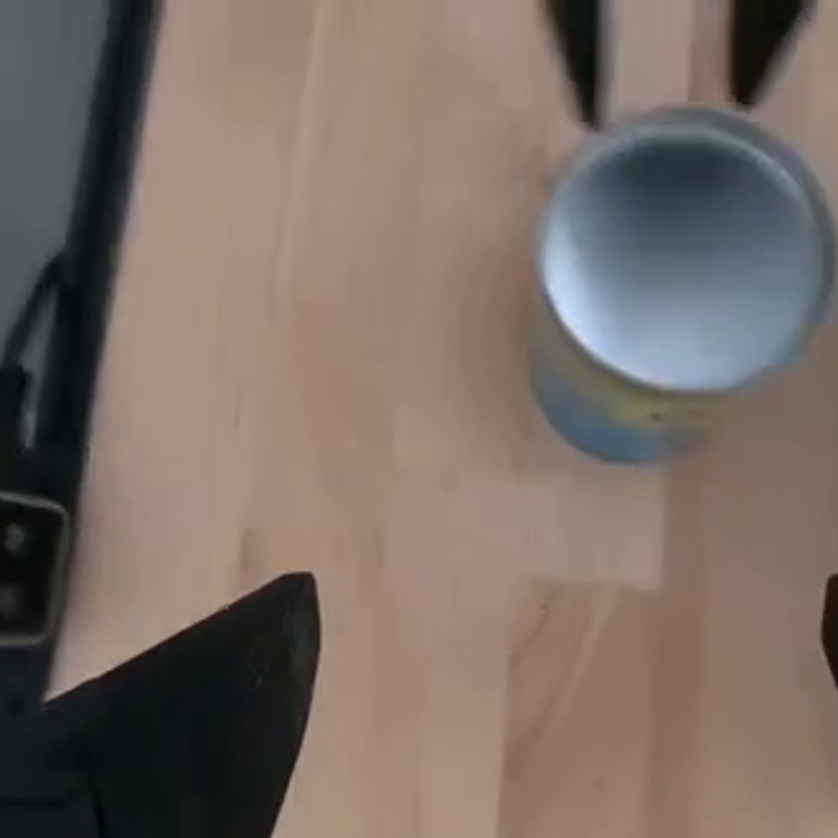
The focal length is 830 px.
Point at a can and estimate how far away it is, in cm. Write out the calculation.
Location: (689, 255)
Opposite edges: (537, 285), (834, 285)
Span in pixels = 834 - 537 = 297 px
True span ~ 6.1 cm
Distance from the camera = focal length * true span / span in pixels = 830 * 6.1 / 297 = 17.0 cm
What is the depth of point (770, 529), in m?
0.264
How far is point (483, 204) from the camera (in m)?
0.282
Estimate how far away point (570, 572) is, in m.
0.262
